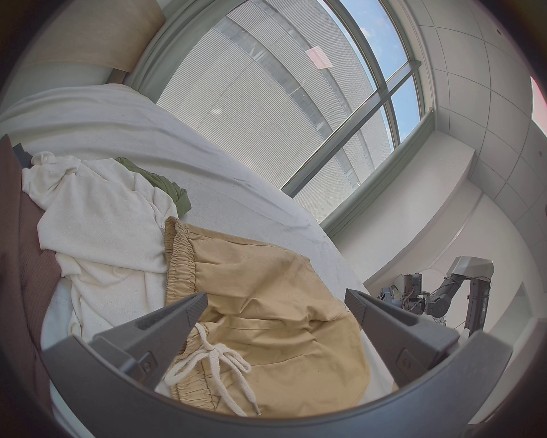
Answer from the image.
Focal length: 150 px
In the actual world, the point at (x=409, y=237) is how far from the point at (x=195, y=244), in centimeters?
223.5 cm.
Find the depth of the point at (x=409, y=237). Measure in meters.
1.450 m.
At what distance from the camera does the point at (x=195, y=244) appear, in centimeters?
18.4 cm.
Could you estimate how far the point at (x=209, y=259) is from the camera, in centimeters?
17.6 cm.
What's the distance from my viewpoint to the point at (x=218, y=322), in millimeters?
140 mm.
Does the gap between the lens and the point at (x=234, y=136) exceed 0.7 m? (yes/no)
Yes.
